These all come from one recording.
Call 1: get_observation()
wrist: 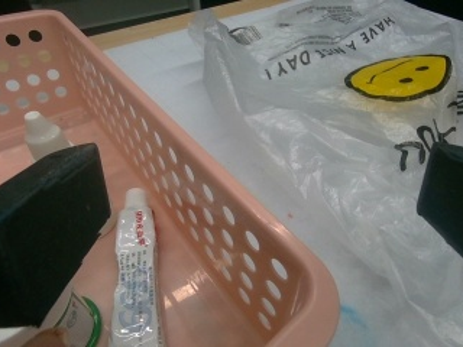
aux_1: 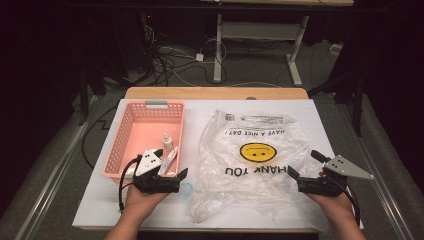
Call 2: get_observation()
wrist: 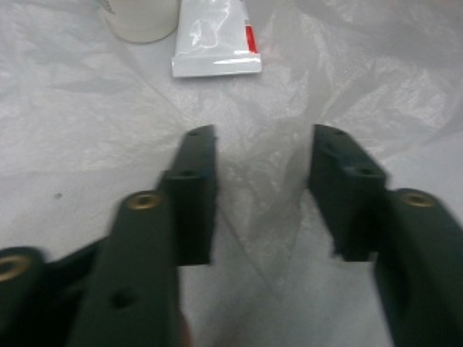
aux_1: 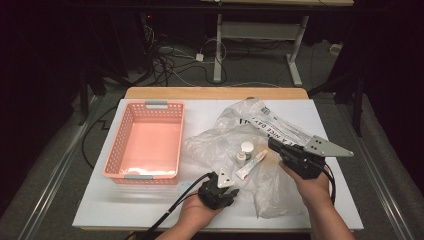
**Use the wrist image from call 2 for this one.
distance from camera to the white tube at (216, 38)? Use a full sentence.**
The z-distance from the camera to the white tube at (216, 38) is 12.5 centimetres.

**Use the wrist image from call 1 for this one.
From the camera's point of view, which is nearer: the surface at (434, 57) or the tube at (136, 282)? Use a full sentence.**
For the surface at (434, 57) versus the tube at (136, 282), closer to the camera is the tube at (136, 282).

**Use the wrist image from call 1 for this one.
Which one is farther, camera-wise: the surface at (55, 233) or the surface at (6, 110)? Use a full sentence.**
Ranking the surface at (55, 233) and the surface at (6, 110) by depth, the farther comes out as the surface at (6, 110).

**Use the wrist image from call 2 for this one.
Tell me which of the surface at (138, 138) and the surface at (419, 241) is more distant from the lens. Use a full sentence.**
Of the two, the surface at (138, 138) and the surface at (419, 241), the farther is the surface at (138, 138).

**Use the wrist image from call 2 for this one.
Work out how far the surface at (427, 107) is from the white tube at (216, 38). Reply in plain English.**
Straight-line distance, the surface at (427, 107) to the white tube at (216, 38): 8.6 centimetres.

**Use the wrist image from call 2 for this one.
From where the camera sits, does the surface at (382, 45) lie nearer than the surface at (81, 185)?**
No

